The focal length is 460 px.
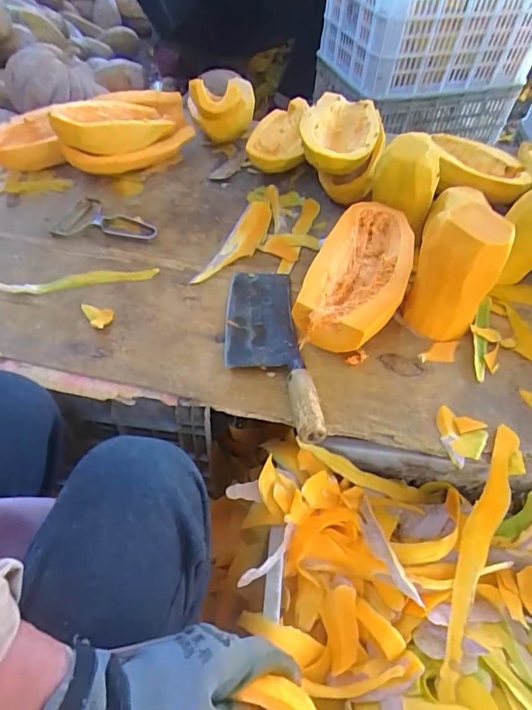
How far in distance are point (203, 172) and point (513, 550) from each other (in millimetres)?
677

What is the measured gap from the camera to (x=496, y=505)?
0.47 meters

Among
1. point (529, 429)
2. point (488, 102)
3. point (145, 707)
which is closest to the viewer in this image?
point (145, 707)

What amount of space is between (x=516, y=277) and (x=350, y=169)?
0.872 feet

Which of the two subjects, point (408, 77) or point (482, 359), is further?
point (408, 77)

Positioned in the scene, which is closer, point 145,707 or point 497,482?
point 145,707

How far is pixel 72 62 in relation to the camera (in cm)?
107.3

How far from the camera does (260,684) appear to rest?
289mm

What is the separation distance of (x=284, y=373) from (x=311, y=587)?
23.7 cm

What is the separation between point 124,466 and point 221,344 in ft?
0.74

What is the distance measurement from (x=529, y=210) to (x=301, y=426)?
15.45 inches

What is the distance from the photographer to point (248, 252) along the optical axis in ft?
2.06

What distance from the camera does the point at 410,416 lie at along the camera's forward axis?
0.48m

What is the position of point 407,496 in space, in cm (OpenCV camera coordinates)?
(17.4, 17.4, 56.6)

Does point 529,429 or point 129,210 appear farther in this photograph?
point 129,210

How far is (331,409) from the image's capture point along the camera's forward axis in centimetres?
48.8

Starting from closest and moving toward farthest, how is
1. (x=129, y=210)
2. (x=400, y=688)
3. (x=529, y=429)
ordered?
(x=400, y=688), (x=529, y=429), (x=129, y=210)

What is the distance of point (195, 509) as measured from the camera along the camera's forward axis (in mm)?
354

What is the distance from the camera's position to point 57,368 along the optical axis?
51.2 centimetres

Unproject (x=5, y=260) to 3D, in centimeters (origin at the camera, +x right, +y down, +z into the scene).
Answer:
(-34.1, -12.3, 60.1)

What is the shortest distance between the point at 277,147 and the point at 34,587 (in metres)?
0.66

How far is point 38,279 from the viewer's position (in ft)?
1.90

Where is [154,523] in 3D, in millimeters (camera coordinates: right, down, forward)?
(-79, 119, 325)
